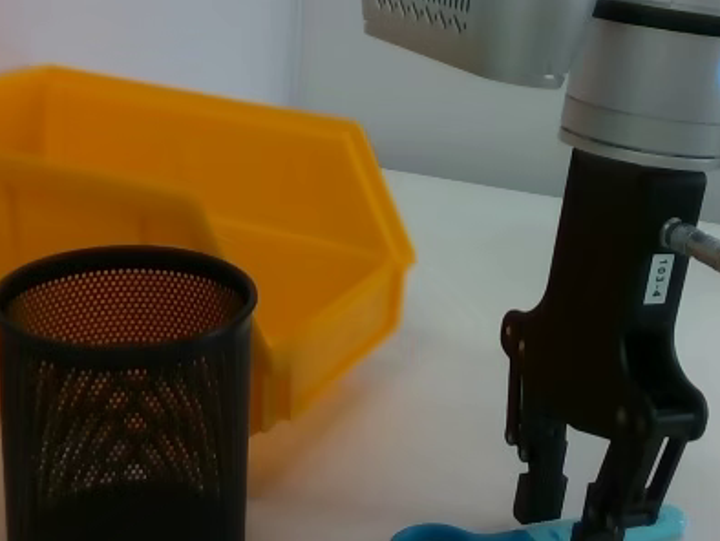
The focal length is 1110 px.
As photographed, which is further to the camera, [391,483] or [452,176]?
[452,176]

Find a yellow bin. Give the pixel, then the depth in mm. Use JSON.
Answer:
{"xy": [128, 200], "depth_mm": 418}

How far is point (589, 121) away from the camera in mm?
324

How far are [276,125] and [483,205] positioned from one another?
29.7 centimetres

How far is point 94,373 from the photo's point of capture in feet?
1.085

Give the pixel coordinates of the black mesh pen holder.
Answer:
(128, 435)

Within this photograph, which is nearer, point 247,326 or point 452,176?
point 247,326

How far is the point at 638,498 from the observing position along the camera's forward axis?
0.363m

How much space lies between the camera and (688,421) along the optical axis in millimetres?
343

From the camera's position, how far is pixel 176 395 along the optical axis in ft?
1.121

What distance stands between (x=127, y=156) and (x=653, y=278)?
12.48 inches

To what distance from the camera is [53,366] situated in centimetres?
33.3

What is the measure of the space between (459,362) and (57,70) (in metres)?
0.252

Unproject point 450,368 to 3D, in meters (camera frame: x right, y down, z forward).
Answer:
(0.045, 0.049, 0.555)

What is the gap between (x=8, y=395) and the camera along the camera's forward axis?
1.153 feet

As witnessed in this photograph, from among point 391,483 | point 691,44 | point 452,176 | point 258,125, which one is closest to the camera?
point 691,44

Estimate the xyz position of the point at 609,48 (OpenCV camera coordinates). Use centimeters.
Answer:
(7.1, -6.4, 31.4)

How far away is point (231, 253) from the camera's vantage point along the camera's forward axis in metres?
0.555

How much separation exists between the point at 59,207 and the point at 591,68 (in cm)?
21.9
